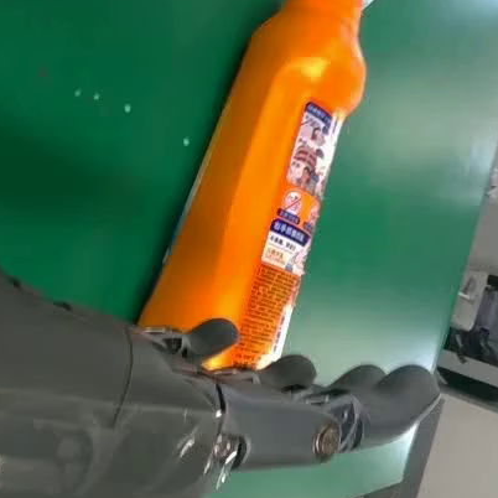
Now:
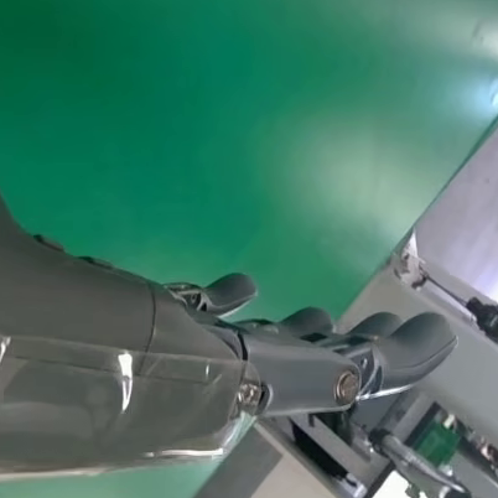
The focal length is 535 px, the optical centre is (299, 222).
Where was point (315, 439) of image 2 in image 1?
[466, 373]
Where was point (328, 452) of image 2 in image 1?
[484, 381]
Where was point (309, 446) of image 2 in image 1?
[462, 383]
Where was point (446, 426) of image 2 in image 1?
out of view
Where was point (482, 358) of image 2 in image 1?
out of view
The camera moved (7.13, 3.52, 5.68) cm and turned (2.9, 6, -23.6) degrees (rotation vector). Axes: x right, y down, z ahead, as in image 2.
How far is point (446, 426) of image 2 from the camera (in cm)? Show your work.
Same point in image 1: out of view, so can't triangulate
Depth ≈ 199.1 cm
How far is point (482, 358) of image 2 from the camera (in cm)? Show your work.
Same point in image 1: out of view, so can't triangulate
Depth ≈ 141.0 cm
